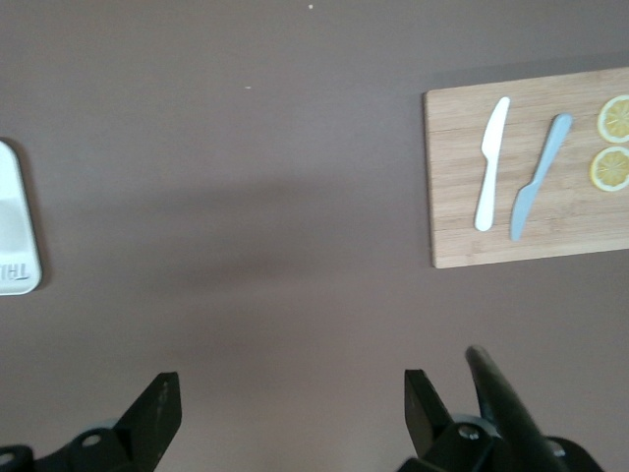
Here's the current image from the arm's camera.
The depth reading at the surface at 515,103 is 0.480 metres.
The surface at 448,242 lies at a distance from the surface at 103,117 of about 0.494 metres.
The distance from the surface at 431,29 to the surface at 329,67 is 0.137 metres.
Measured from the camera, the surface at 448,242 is 0.520 metres away.
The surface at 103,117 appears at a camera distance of 0.503 metres.
